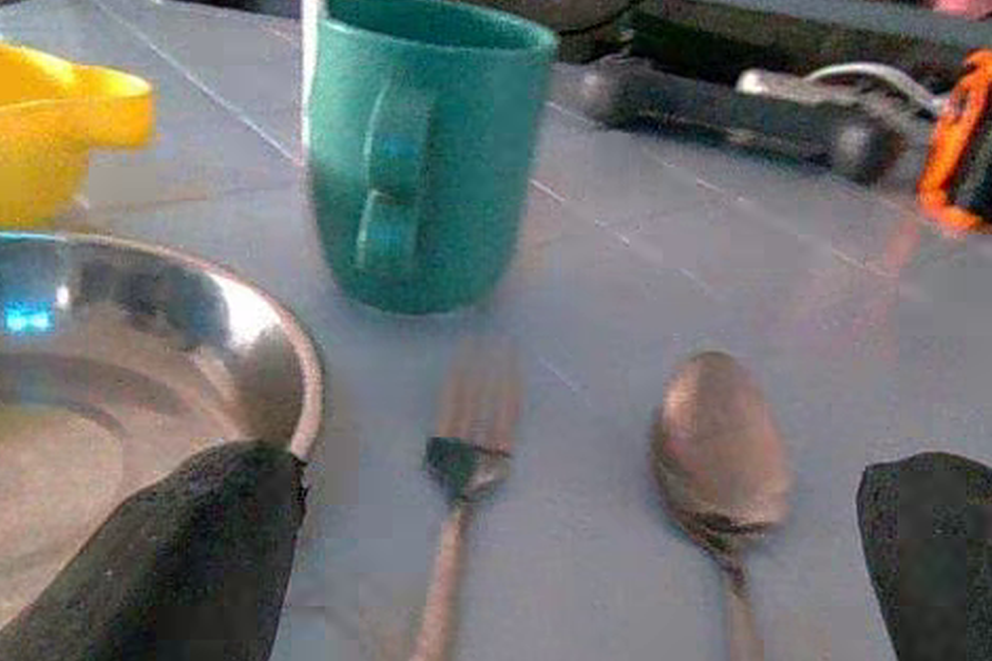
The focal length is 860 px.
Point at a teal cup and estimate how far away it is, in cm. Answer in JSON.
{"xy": [425, 100], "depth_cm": 24.4}
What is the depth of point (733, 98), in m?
0.537
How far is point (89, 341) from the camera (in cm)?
23.9
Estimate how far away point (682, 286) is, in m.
0.366
